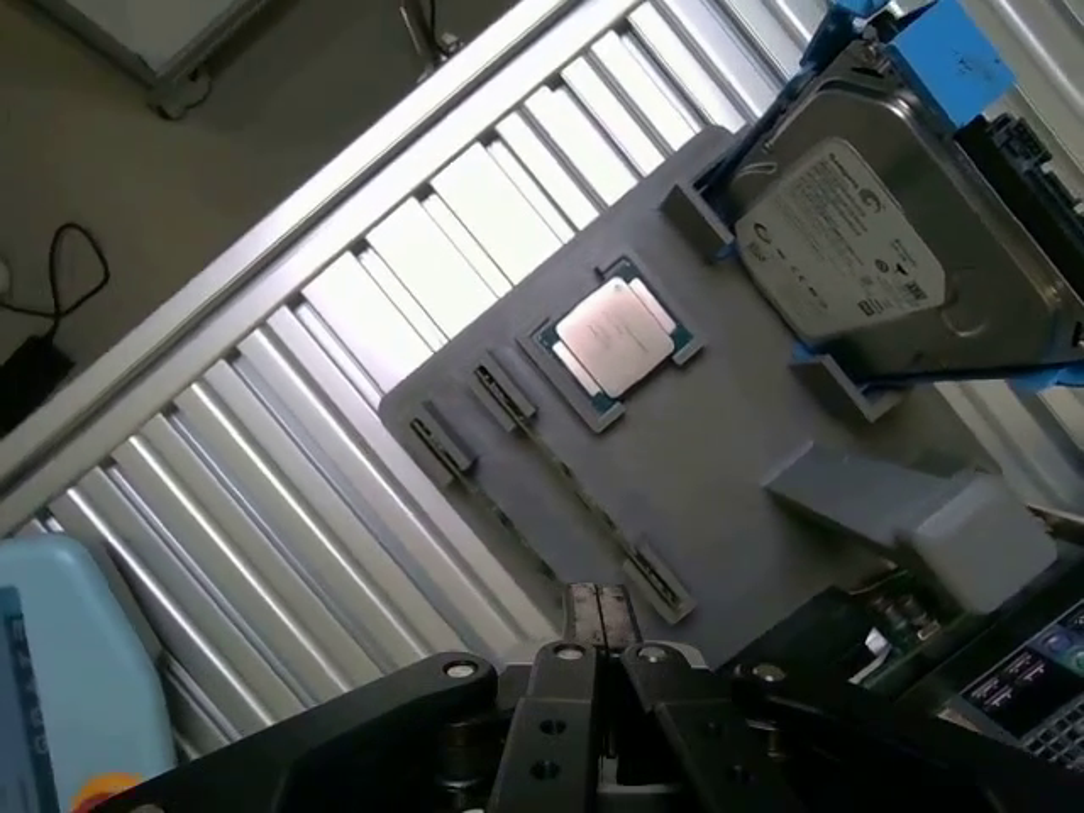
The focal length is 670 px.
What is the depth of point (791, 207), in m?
0.23
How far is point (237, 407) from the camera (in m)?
0.32
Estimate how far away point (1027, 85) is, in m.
0.31
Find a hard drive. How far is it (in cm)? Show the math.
Pixel: (905, 237)
Edge pixels: (799, 90), (1022, 369)
Size in pixels = √((1022 − 799)² + (369 − 90)²) = 357 px
Physical size ≈ 10.1 cm
Depth = focal length × physical size ÷ size in pixels = 670 × 10.1 ÷ 357 = 19.0 cm
